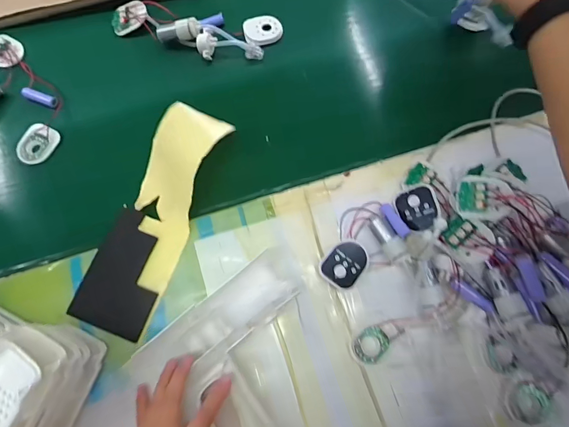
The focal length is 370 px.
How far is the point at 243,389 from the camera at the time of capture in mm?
388

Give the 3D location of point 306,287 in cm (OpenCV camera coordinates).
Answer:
(2.6, 8.7, 43.4)

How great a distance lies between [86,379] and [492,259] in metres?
0.454

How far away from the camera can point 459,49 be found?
55.1 cm

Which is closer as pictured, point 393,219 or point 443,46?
point 393,219

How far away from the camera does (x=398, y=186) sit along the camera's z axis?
18.21 inches

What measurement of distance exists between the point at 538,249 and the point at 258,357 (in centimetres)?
32.8

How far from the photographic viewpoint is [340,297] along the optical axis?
1.422 feet

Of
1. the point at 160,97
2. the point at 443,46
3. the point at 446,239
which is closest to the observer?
the point at 446,239

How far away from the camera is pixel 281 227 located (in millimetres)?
460

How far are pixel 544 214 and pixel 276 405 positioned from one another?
371mm

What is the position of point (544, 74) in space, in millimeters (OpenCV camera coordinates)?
(239, -128, 339)

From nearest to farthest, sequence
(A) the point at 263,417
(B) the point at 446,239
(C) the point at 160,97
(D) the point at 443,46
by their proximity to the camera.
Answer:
(A) the point at 263,417 → (B) the point at 446,239 → (D) the point at 443,46 → (C) the point at 160,97

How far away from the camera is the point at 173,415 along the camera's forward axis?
14.05 inches

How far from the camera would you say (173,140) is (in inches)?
19.08

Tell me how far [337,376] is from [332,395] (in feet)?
0.068

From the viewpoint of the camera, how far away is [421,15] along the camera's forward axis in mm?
580

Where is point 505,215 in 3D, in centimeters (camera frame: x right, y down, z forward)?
(25.1, 0.2, 41.9)

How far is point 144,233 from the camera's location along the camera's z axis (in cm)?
45.5

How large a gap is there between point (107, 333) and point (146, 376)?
7.1 cm

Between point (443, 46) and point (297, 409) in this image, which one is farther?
point (443, 46)

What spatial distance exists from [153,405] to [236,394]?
0.083 meters

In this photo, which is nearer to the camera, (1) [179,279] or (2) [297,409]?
(2) [297,409]
